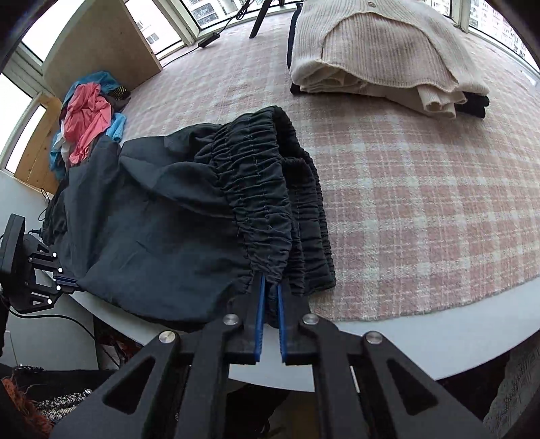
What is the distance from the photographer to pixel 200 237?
6.24 inches

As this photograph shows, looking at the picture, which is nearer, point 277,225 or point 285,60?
point 277,225

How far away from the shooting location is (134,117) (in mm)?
355

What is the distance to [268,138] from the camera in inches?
5.22

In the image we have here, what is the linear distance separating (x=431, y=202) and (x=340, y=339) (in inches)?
5.61

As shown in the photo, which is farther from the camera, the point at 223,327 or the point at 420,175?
the point at 420,175

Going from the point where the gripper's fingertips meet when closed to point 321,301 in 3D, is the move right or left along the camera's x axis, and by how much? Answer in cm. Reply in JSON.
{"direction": "right", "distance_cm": 3.7}

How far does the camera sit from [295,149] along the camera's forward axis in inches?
5.85

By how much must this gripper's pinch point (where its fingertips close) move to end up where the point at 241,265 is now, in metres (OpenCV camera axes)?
(-0.022, -0.007, 0.016)

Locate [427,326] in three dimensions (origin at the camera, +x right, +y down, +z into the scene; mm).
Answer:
(119, 78, 109)

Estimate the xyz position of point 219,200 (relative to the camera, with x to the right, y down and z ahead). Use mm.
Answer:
(-38, -17, 148)

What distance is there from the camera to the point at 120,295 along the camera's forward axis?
157 mm

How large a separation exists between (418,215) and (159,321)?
0.238 meters

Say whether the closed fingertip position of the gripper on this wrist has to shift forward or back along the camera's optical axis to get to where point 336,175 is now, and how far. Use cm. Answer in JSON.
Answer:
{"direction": "forward", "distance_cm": 3.8}

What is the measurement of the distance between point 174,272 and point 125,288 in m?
0.064

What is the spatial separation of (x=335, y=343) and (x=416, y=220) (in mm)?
127

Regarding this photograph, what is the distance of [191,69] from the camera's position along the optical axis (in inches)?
13.21

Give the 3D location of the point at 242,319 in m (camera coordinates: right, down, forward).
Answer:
(-0.011, 0.038, 0.075)

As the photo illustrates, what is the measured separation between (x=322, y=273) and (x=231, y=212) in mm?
76

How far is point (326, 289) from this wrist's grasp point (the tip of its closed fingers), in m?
0.045

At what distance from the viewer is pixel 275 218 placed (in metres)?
0.129

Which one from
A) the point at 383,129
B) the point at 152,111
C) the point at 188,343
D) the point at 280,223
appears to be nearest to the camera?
the point at 188,343

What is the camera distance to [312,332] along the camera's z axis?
2.68 inches

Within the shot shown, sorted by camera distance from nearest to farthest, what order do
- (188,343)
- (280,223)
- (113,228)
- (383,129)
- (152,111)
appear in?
(188,343) → (280,223) → (383,129) → (113,228) → (152,111)

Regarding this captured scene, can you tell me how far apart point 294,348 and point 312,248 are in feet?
0.266

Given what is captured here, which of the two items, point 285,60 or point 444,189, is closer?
point 444,189

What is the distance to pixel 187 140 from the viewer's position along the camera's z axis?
0.652ft
